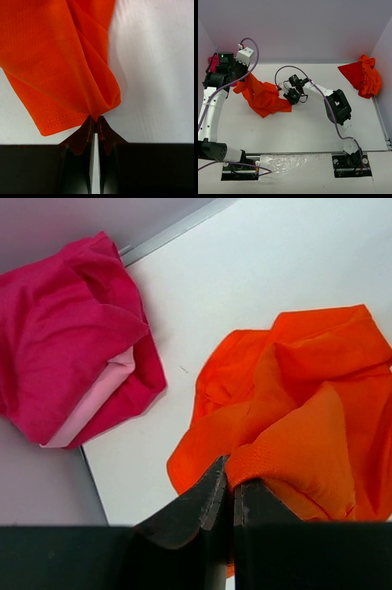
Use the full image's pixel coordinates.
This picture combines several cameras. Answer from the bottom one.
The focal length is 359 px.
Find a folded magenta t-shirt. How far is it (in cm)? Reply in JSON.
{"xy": [51, 335], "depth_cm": 42.6}
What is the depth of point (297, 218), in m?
0.481
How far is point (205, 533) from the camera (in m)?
0.073
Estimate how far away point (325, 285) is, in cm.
46.4
